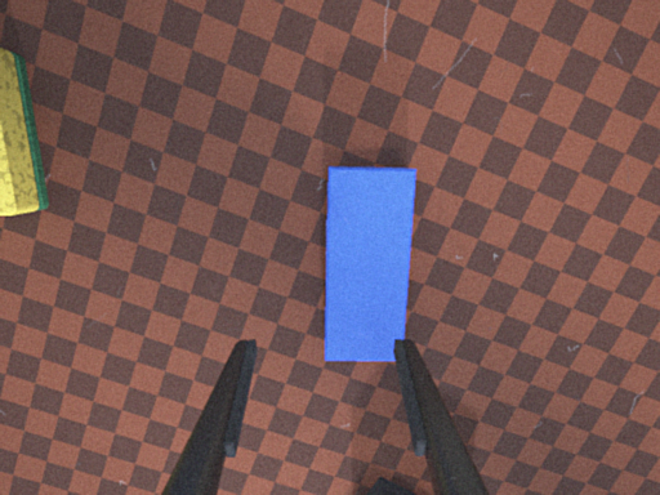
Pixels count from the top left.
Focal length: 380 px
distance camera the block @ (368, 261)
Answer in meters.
0.18 meters
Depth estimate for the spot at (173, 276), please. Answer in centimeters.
21 centimeters
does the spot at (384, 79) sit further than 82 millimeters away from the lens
yep
